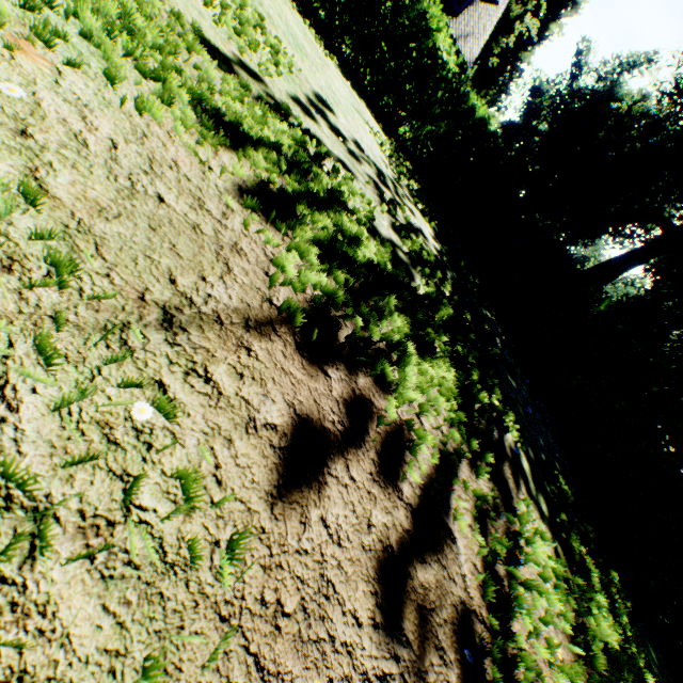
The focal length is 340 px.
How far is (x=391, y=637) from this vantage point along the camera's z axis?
1347mm

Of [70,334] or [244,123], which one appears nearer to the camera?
[70,334]

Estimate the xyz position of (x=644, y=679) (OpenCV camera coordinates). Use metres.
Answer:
(2.77, 3.09, 3.12)

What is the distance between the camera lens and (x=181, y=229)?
5.08ft

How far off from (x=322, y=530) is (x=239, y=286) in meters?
1.15

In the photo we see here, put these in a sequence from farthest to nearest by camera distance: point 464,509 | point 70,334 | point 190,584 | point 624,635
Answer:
1. point 624,635
2. point 464,509
3. point 70,334
4. point 190,584

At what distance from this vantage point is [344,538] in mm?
1425

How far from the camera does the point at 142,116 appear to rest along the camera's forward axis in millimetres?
1690

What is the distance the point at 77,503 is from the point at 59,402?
0.79 ft

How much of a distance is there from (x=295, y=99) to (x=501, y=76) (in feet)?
185

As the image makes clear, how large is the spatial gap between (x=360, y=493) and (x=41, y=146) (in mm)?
1869

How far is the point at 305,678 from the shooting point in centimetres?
101

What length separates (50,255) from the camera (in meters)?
0.94

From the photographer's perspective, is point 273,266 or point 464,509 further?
point 464,509

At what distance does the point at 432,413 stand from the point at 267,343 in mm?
1542

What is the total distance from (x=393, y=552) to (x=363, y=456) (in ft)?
1.48

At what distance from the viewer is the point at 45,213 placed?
109 centimetres

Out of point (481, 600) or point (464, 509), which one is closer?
point (481, 600)

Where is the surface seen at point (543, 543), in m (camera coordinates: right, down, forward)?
(1.75, 1.75, 2.96)

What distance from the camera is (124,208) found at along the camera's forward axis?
1.35m

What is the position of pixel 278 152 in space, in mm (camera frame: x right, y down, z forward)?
(-504, -1504, 2711)

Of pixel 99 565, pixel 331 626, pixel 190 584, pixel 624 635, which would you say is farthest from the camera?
pixel 624 635

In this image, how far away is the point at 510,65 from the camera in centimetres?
4419
